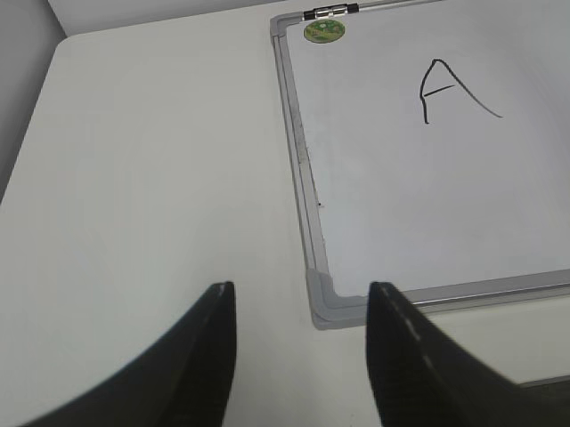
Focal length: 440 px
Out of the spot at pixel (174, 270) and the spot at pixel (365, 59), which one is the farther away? spot at pixel (365, 59)
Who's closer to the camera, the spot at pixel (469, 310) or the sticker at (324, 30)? spot at pixel (469, 310)
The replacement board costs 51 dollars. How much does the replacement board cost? 51 dollars
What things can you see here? Whiteboard, marker, green oval, white table, gripper fingers
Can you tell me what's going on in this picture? Two dark gripper fingers reach over a white table where a grey-framed whiteboard has a black letter A drawn on it.
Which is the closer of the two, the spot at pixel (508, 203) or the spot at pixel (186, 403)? spot at pixel (186, 403)
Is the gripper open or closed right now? It's open
